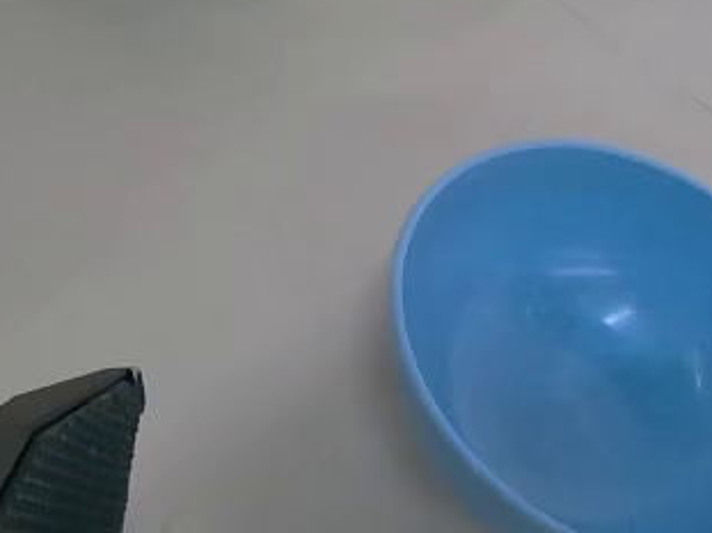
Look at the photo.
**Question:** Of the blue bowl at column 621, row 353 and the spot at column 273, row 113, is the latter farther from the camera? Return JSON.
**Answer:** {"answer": true}

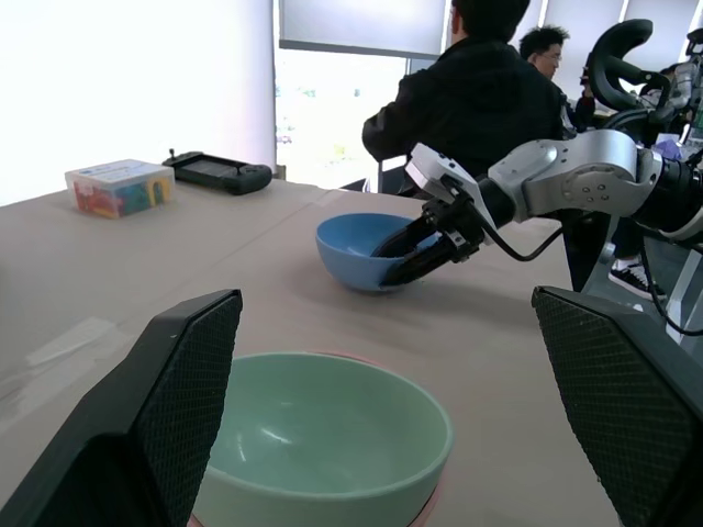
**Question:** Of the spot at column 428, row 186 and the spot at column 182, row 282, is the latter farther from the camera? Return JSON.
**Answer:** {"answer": true}

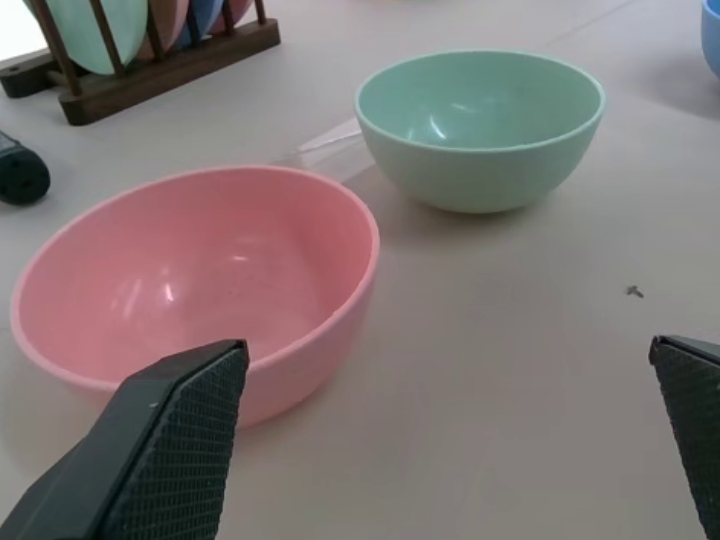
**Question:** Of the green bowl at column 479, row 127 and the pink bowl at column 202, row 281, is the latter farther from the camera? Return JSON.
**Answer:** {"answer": false}

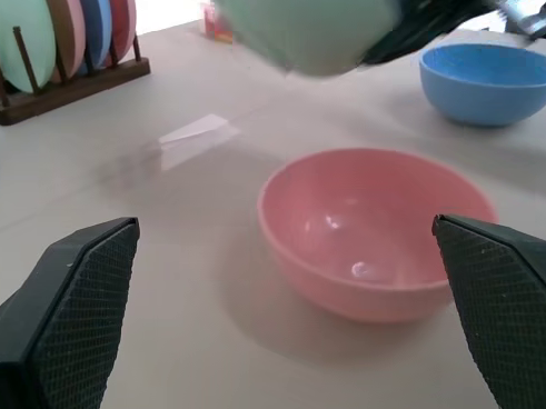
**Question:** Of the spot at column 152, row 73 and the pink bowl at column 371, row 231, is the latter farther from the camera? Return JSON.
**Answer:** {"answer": false}

